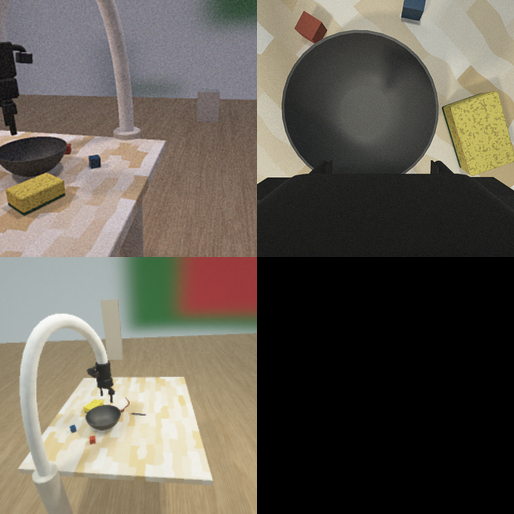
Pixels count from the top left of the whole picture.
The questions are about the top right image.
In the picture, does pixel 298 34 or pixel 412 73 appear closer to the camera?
pixel 412 73

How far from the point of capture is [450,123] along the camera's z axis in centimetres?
25.1

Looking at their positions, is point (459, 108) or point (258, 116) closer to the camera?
point (459, 108)

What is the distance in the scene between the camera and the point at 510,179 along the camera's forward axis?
0.922 ft

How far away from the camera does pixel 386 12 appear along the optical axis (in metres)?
0.248

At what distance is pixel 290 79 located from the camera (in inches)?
7.76

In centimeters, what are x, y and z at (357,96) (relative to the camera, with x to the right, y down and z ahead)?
(-4.0, -4.5, 25.6)

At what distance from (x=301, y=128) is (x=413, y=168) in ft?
0.543

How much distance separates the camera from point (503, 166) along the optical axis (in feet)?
0.913

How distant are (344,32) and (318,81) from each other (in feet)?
0.230

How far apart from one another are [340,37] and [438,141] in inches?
7.36

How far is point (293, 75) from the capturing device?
0.197m

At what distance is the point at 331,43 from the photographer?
0.655ft

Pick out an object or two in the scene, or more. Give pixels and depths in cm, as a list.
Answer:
- sponge [479,133]: 23.4 cm
- cube [310,28]: 22.4 cm
- bowl [360,104]: 25.7 cm

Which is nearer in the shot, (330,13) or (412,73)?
(412,73)

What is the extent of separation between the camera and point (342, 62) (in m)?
0.229

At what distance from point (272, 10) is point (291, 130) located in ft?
0.558

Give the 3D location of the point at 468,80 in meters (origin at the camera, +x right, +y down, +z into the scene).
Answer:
(0.119, -0.068, 0.262)
